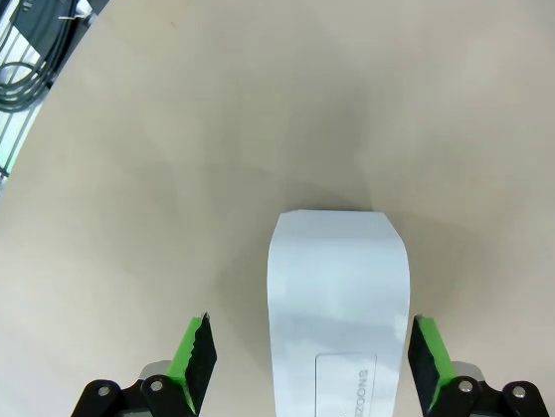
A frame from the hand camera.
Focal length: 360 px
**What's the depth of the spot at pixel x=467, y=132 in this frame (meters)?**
0.157 meters.

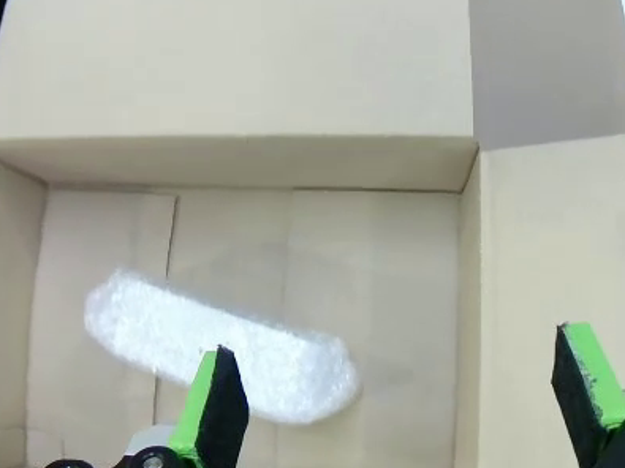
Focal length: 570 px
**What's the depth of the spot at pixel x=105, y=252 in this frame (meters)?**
0.439 meters.

